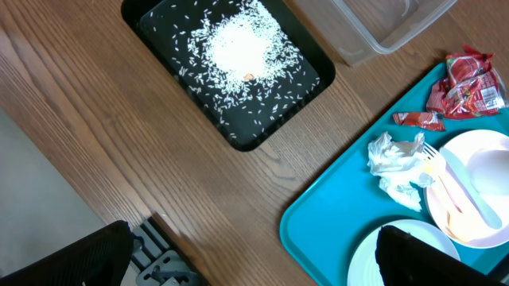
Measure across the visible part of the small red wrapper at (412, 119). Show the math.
True size ≈ 7.8 cm
Endpoints: (393, 118), (442, 122)
Size in pixels = √((442 − 393)² + (122 − 118)²) = 49 px
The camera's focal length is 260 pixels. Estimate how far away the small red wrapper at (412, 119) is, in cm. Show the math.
Depth = focal length × true size ÷ size in pixels = 260 × 7.8 ÷ 49 = 41.4 cm
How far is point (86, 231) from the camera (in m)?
1.133
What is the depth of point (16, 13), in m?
0.370
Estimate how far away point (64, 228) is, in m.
1.127
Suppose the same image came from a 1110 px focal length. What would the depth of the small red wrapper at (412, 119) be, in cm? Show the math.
Depth = focal length × true size ÷ size in pixels = 1110 × 7.8 ÷ 49 = 176.7 cm
